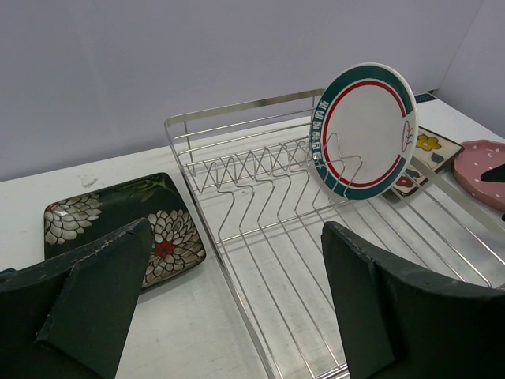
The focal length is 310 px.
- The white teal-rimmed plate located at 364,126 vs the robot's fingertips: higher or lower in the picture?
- higher
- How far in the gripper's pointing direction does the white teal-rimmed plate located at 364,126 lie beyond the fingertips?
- around 29.0 centimetres
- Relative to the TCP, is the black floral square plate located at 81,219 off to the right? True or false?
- false
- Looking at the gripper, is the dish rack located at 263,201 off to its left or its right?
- right
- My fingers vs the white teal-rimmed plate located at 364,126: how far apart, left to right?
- right: 18.0 centimetres
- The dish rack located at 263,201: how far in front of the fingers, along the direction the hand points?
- around 23.3 centimetres
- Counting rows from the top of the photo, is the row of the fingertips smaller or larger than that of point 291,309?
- smaller
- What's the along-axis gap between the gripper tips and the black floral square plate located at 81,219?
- around 17.7 centimetres
